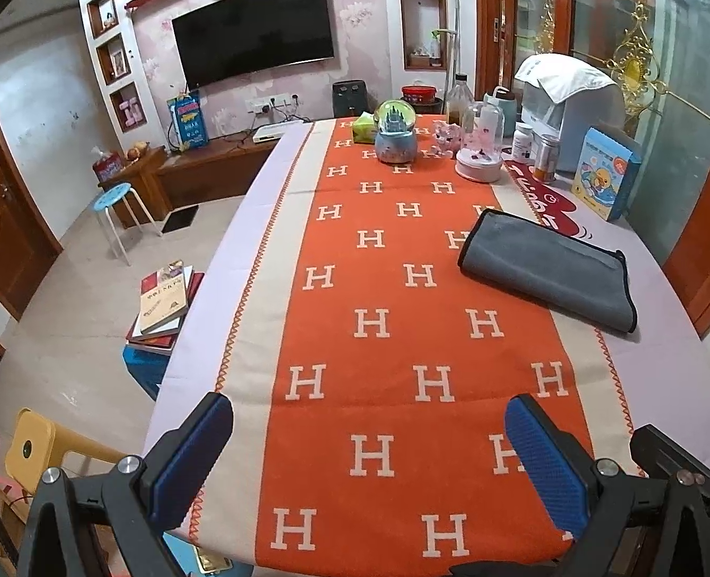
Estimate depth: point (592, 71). 474 mm.
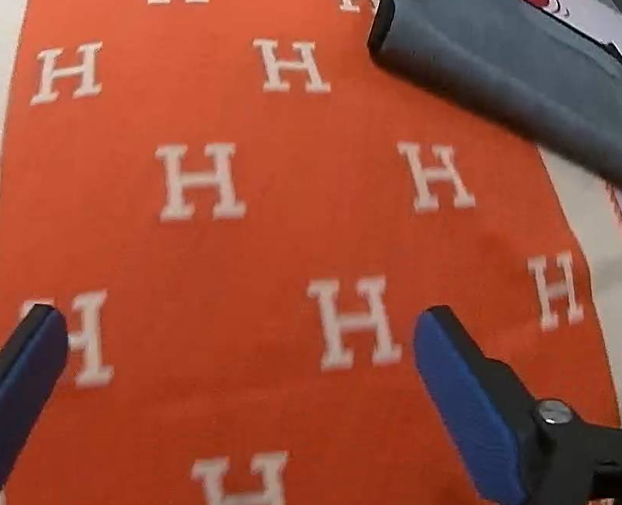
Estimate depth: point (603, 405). 275 mm.
